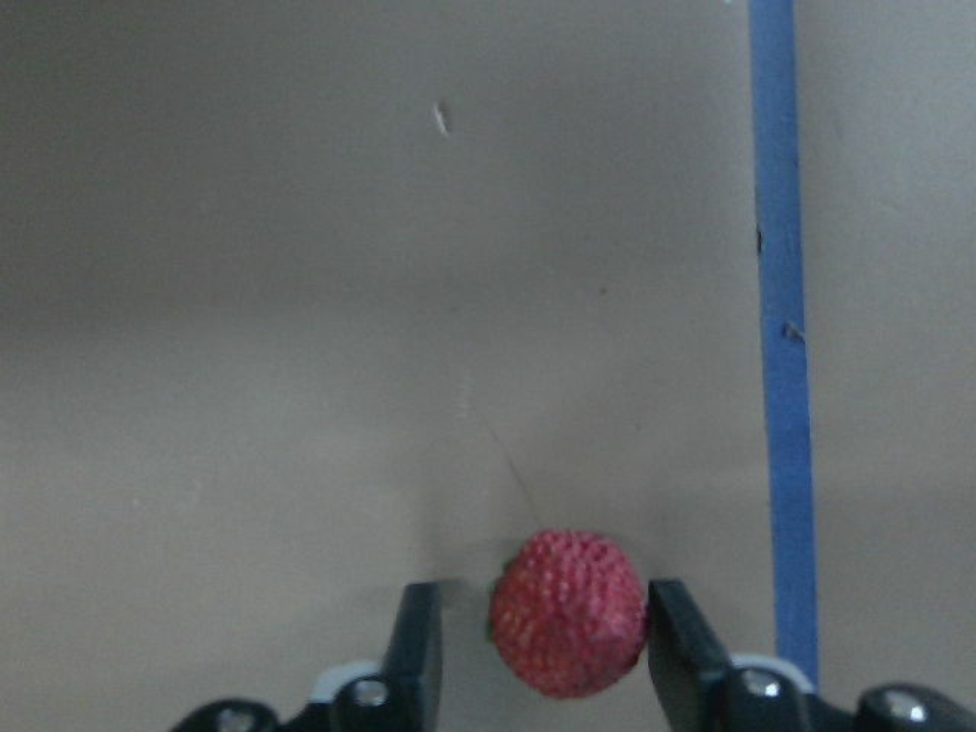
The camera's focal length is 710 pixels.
Input: Sideways distance, fingertips to the strawberry at (568, 613)?
Output: Right by 0.2 cm.
